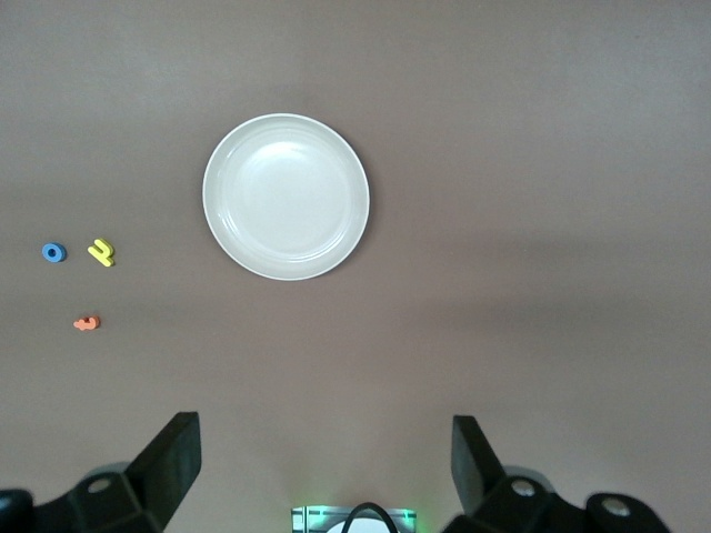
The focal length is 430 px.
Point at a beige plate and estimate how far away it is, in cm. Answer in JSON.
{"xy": [286, 197], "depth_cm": 53.1}
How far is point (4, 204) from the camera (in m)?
0.544
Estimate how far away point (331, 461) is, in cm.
65.3
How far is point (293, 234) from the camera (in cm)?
54.5
